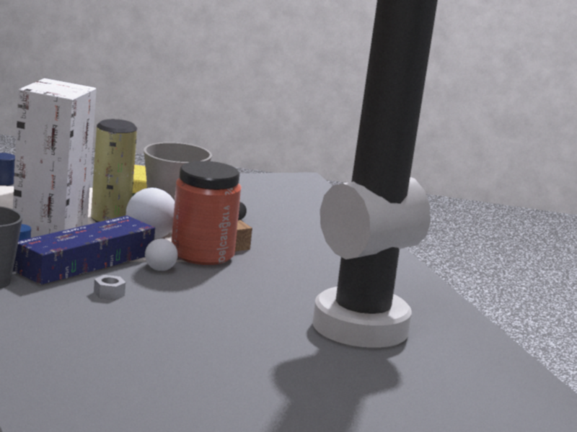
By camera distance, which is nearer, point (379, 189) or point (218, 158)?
point (379, 189)

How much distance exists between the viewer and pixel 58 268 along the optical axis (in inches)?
69.42

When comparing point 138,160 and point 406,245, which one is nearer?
point 406,245

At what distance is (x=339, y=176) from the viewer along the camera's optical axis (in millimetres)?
5003

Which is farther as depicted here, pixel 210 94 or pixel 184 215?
pixel 210 94

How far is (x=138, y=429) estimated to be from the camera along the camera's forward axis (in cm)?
144.0

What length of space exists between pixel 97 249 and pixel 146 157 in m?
0.22

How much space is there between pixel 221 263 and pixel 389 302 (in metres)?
0.27

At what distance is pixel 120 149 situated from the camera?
6.332 ft

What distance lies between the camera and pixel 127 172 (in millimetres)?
1947

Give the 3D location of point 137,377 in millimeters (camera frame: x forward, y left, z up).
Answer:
(1548, 157, -168)

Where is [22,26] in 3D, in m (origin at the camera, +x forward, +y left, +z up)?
(4.987, 0.890, 0.636)

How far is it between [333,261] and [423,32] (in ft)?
1.45

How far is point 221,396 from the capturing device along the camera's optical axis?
1527 mm

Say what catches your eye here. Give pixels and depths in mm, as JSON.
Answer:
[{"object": "ball", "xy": [161, 254], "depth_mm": 1817}, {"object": "nut", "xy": [109, 287], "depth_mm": 1733}]

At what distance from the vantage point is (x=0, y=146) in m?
4.99

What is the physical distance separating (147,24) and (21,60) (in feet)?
1.50

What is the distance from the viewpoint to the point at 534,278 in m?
4.32
